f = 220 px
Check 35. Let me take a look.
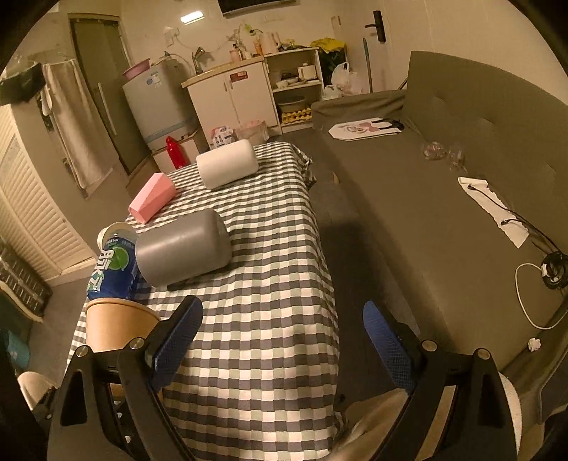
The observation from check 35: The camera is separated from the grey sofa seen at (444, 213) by 49 centimeters.
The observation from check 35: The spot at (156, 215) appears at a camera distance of 38 centimeters.
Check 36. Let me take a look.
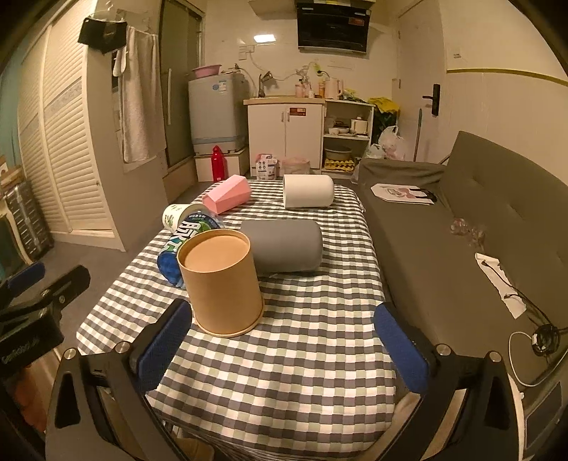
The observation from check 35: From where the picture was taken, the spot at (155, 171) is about 181 centimeters away.
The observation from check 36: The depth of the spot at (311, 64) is 176 centimeters.
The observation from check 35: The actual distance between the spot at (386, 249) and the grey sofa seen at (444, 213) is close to 21 centimeters.
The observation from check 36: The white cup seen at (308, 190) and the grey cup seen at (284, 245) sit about 20 centimeters from each other.
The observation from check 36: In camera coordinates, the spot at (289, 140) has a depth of 191 centimeters.
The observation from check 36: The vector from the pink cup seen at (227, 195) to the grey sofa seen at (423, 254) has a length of 64 centimeters.
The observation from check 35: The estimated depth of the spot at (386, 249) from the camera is 55 centimeters.
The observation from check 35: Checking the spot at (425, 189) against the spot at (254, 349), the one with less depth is the spot at (254, 349).
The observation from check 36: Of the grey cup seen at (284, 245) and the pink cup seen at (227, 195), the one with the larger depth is the pink cup.
